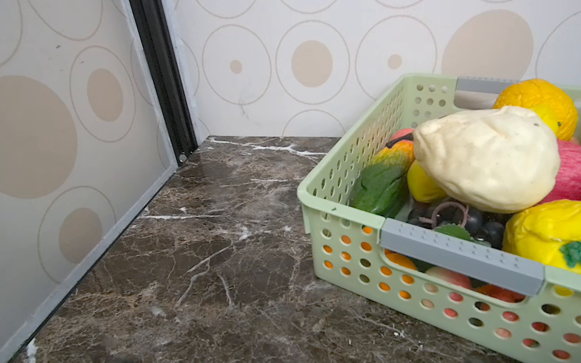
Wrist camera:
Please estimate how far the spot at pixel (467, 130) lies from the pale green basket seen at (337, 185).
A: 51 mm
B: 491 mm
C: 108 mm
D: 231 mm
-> C
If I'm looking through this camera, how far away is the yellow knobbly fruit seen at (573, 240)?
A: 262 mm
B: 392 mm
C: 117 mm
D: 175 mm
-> D
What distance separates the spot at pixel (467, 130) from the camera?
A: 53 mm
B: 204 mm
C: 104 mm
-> B
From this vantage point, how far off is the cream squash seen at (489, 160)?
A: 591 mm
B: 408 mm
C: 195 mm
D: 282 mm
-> C
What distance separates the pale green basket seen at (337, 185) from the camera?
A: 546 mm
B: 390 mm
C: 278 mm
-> C
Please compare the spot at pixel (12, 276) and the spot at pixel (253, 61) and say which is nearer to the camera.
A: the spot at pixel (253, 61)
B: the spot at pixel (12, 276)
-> B
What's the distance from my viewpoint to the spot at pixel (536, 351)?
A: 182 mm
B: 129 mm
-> A
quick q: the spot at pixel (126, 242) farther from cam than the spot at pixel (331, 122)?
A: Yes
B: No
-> B
